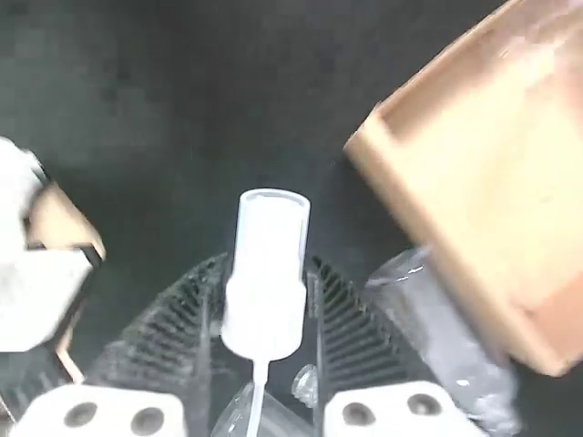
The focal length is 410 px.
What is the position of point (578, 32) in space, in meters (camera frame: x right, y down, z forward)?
(0.170, -0.105, 0.238)

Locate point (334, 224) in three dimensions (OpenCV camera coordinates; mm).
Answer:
(29, 7, 247)

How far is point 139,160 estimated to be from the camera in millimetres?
244

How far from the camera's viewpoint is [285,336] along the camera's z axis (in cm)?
12.2

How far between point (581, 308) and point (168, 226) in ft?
0.757

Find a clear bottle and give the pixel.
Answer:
(437, 338)

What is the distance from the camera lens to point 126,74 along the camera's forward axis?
0.801 feet

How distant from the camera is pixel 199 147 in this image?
0.245 m

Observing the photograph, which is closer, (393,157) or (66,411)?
(66,411)

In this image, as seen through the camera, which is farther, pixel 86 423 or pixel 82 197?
pixel 82 197

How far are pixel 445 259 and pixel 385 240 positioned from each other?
0.040 meters

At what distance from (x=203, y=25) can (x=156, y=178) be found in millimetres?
95

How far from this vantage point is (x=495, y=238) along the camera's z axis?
0.251 metres

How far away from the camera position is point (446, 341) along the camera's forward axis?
227 millimetres

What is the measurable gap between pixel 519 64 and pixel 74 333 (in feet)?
1.017

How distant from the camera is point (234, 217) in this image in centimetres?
24.5

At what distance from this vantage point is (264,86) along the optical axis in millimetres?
247

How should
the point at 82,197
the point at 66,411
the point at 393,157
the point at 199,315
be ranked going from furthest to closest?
1. the point at 82,197
2. the point at 393,157
3. the point at 199,315
4. the point at 66,411
